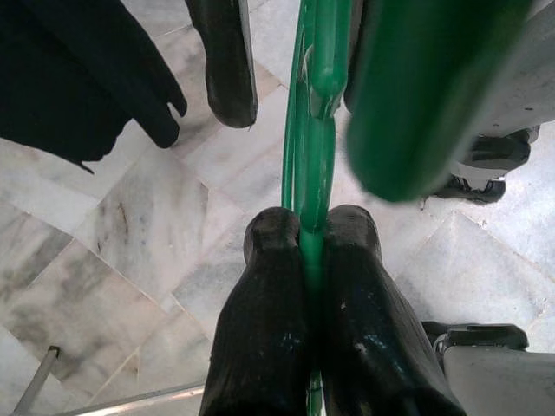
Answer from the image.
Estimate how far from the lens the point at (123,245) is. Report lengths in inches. about 34.2 in
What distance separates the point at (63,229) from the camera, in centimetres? about 90.9 cm
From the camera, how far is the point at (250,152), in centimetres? about 82.9 cm
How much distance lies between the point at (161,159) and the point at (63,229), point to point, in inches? about 12.9 in
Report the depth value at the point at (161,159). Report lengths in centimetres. about 87.3 cm
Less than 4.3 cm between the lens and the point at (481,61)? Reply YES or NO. NO
